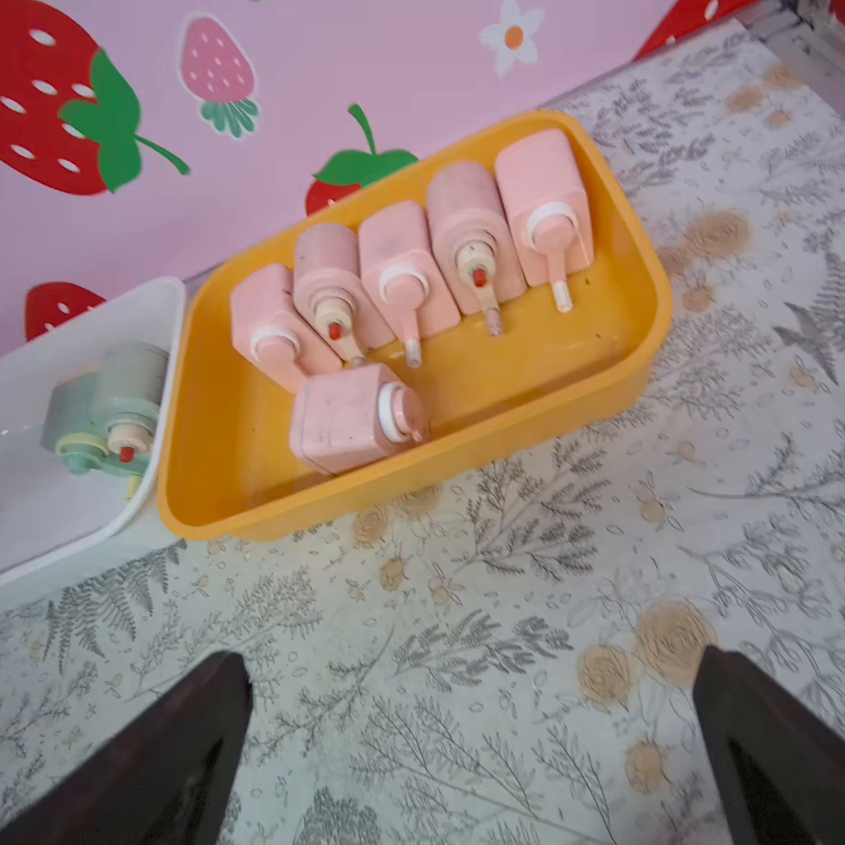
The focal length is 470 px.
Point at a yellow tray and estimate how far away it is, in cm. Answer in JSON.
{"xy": [508, 391], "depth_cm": 34.9}
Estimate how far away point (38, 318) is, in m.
0.618
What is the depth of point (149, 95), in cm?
45.3
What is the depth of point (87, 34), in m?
0.411
